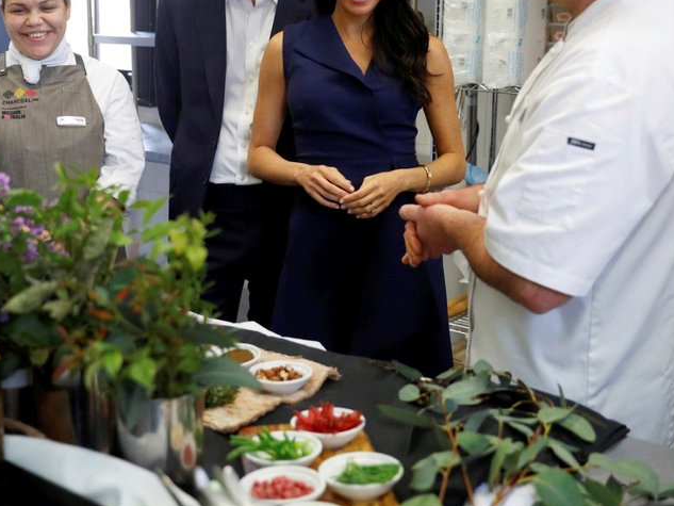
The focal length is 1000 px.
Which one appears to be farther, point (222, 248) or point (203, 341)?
point (222, 248)

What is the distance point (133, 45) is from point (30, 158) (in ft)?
7.18

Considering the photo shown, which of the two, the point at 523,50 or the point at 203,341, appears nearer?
the point at 203,341

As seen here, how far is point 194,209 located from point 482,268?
1.26 m

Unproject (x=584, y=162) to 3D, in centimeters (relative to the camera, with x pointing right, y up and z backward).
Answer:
(34, 12, -137)

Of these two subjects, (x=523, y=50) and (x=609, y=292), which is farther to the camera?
(x=523, y=50)

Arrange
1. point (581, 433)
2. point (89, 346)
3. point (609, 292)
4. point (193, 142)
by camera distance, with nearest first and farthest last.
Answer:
point (89, 346) < point (581, 433) < point (609, 292) < point (193, 142)

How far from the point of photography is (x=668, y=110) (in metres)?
1.42

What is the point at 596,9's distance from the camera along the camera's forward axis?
150 centimetres

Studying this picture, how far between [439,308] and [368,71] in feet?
1.90

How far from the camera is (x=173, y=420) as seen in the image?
105cm

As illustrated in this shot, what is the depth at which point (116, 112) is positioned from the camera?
242 centimetres

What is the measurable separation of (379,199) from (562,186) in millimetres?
898

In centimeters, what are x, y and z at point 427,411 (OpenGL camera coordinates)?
(12, -20, -131)

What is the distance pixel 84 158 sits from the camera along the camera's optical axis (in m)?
2.36

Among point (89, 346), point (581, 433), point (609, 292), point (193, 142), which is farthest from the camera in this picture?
point (193, 142)

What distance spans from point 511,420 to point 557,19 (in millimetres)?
2027

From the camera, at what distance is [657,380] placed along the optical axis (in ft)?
5.17

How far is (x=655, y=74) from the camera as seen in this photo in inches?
55.6

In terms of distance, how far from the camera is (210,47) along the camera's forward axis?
8.47ft

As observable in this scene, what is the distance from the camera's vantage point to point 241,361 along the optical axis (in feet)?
4.90

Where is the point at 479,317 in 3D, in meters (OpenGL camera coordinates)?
(0.23, -0.10, -1.63)

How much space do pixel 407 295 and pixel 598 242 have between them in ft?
3.18
